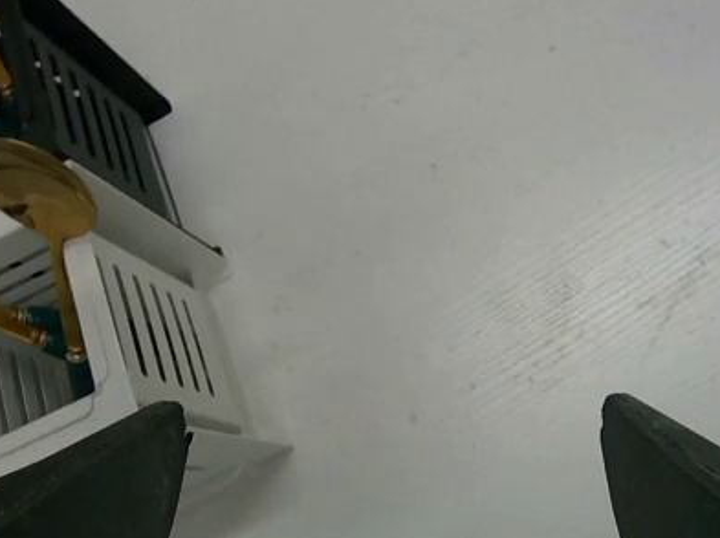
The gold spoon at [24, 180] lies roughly 16 cm from the fingertips.
